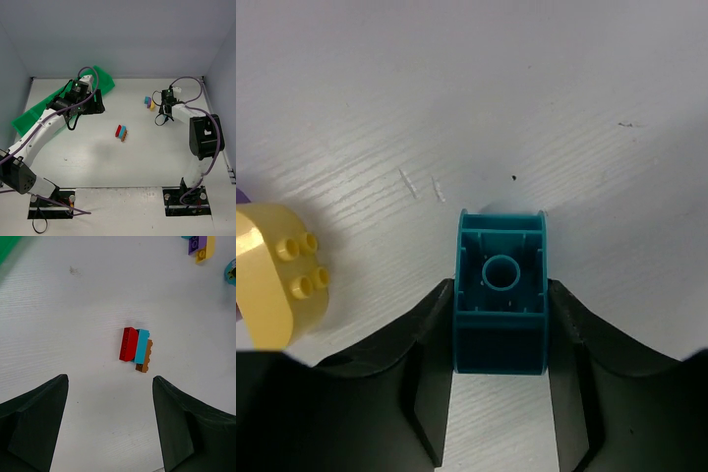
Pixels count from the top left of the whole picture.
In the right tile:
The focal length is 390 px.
Operator: Measure the teal brick at (502, 296) for me, longest side. (in inches) Answer in a sentence.
Robot: It's about 2.3 inches long.
Operator: Estimate how far the yellow brick at (262, 280) lies from the teal brick at (502, 296) in the physical scene. (in inches) Answer in a sentence.
Robot: I get 3.5 inches.
Operator: Does the width of the teal brick at (502, 296) exceed 3 inches? (yes/no)
Robot: No
Operator: Tell me the distance from the viewpoint to the teal brick at (502, 296). (in inches) Answer in a sentence.
Robot: It's about 5.2 inches away.
